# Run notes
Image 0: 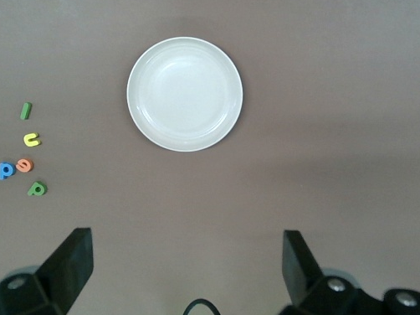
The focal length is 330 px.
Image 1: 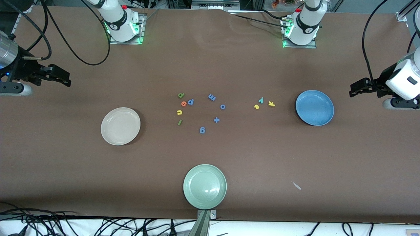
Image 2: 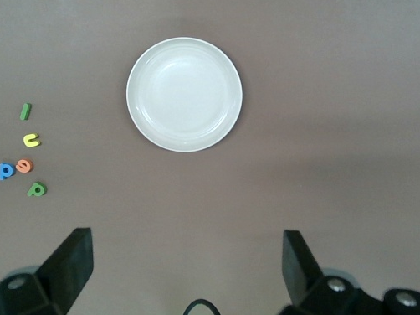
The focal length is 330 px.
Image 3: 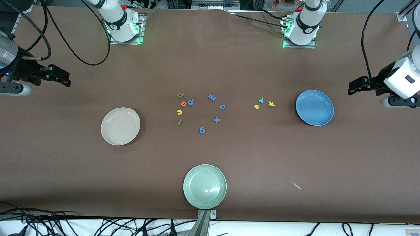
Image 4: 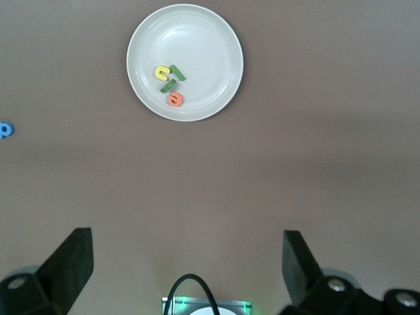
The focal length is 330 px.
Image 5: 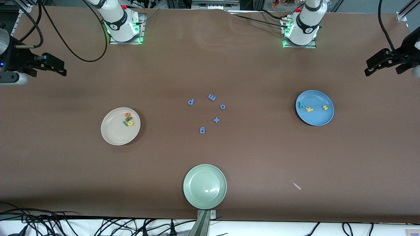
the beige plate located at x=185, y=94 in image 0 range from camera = 22.7 inches
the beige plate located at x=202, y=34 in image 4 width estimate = 7.8 inches
